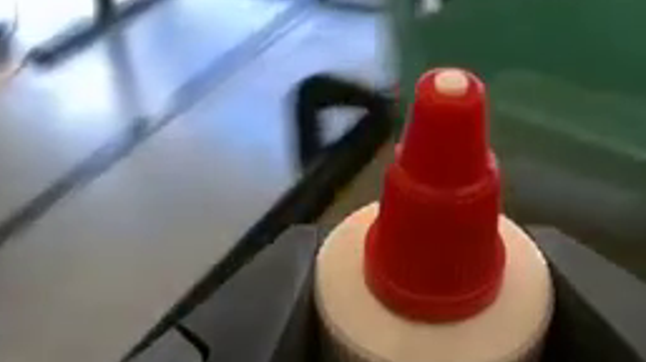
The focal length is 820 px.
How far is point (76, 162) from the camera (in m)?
2.215
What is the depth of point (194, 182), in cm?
210.4
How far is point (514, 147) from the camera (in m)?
0.456
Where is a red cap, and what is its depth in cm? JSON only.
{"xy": [431, 265], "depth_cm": 8.6}
